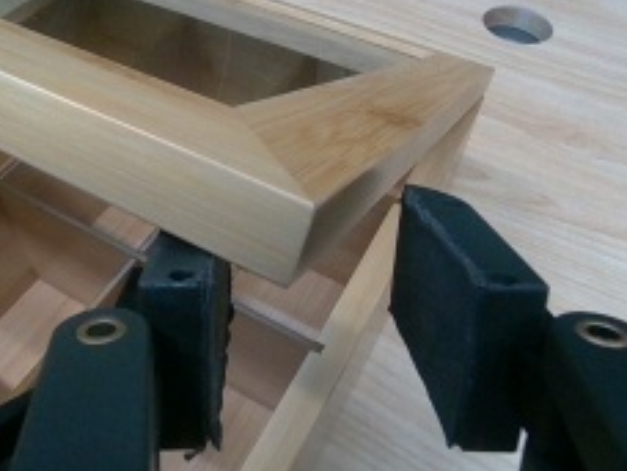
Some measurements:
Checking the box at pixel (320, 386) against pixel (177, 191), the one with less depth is pixel (177, 191).
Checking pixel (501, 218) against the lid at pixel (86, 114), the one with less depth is the lid at pixel (86, 114).
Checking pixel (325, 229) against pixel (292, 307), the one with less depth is pixel (325, 229).
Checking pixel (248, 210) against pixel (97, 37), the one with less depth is pixel (248, 210).
